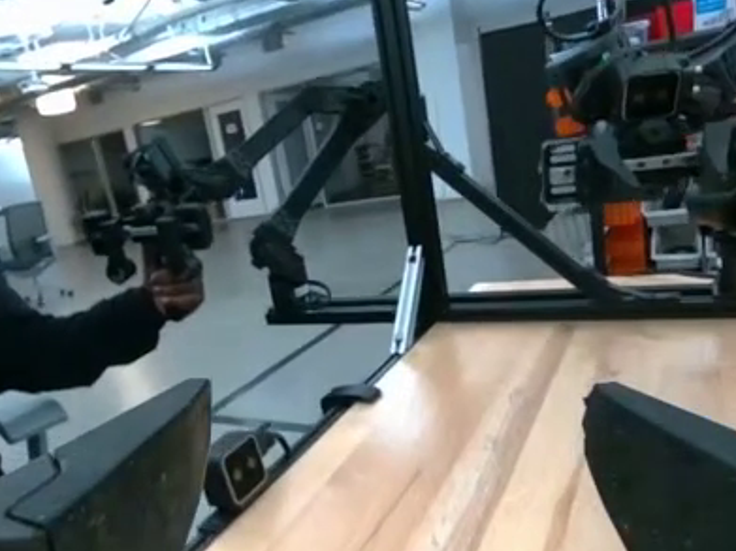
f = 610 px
Okay, the point at (x=401, y=488) versus the point at (x=48, y=128): which one's closer to the camera? Tell me briefly.
=> The point at (x=401, y=488), I think.
Give me the range from the camera to the point at (x=292, y=294). Tell me briefly.
=> Depth: 929 mm.
What's the camera depth reading for the point at (x=644, y=521)? Tell me briefly.
=> I'd say 86 mm.
If I'm looking through this camera, how far away is the point at (x=607, y=138)? Tell me briefly.
=> That's 561 mm.
does the point at (x=512, y=454) sit further than 900 mm away from the lens
(Y/N)
=> N
What's the distance to the point at (x=187, y=371) from the camera position? Tell me briefly.
=> About 3029 mm from the camera.
